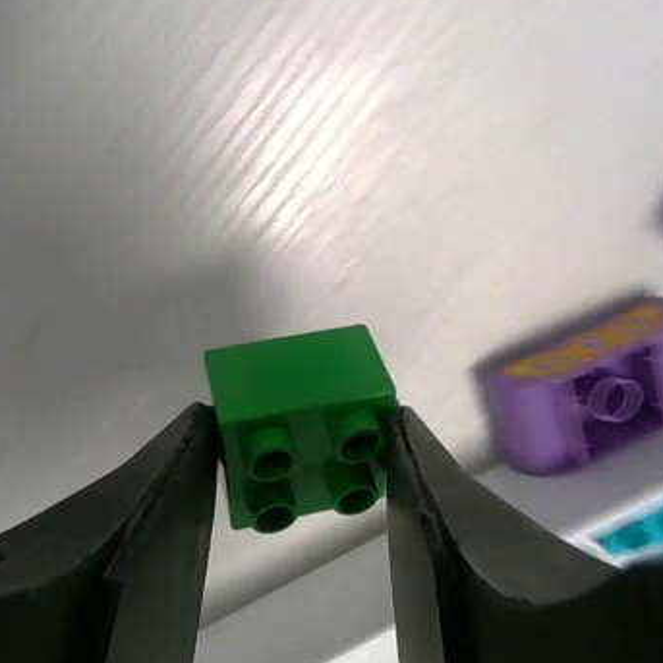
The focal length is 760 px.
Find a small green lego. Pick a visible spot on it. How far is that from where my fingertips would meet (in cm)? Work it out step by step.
Where the fingertips would meet: at (302, 424), depth ≈ 14.9 cm
Small green lego: at (300, 426), depth ≈ 13.7 cm
Forward = object depth - fingertip depth = 13.7 - 14.9 = -1.2 cm
Right of the fingertips ≈ 0.0 cm
Down from the fingertips ≈ -0.1 cm
Straight-line distance = sqrt(forward^2 + right^2 + down^2) = sqrt((-1.2)^2 + 0.0^2 + (-0.1)^2) = 1.2 cm
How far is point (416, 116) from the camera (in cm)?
19.8
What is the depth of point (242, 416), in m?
0.133
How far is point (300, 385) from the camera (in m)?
0.139
